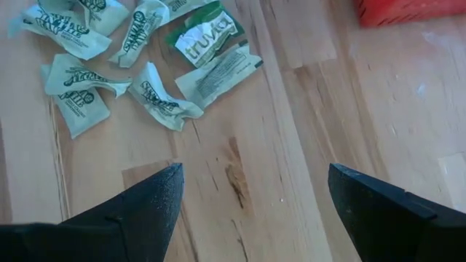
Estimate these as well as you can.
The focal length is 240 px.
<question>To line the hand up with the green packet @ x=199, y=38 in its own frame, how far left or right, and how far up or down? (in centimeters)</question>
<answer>3.8 centimeters to the left; 5.9 centimeters up</answer>
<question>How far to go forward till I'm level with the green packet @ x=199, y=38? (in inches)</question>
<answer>approximately 3.6 inches</answer>
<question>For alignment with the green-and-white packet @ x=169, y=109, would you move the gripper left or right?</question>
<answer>left</answer>
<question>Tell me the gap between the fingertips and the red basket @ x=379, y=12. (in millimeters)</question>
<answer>approximately 135 millimeters</answer>
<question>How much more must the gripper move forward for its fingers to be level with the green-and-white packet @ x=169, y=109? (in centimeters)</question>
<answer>approximately 7.0 centimeters</answer>
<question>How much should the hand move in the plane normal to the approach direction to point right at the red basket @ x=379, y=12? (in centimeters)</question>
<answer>8.3 centimeters to the right; 7.5 centimeters up</answer>
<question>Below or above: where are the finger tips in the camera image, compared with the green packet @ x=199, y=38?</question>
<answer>below</answer>
